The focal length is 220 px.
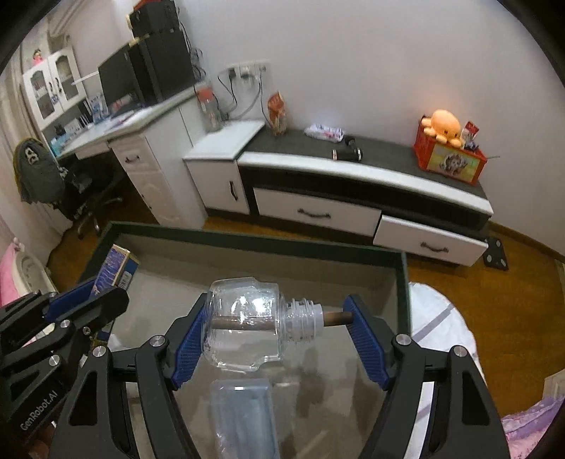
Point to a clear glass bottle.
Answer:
(247, 323)

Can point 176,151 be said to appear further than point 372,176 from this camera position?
Yes

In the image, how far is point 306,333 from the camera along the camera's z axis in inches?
3.68

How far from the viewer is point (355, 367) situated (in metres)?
0.14

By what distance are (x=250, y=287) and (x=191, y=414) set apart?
0.12 metres

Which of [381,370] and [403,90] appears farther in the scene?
[403,90]

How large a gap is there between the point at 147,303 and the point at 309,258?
166 mm

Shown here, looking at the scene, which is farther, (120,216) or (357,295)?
(120,216)

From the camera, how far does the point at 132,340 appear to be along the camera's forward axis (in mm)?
162

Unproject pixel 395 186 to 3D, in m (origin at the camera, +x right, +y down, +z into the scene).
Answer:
(0.445, -0.210, 0.723)

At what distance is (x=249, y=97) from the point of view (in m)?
0.96

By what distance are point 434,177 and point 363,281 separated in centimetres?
88.6

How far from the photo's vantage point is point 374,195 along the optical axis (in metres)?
0.81

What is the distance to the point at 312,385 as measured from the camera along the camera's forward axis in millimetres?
134

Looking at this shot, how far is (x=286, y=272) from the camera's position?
0.561ft

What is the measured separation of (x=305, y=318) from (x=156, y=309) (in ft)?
0.53

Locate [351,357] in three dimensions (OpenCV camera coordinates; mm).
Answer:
(56, 88, 143)

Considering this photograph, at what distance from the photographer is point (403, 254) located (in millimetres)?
130
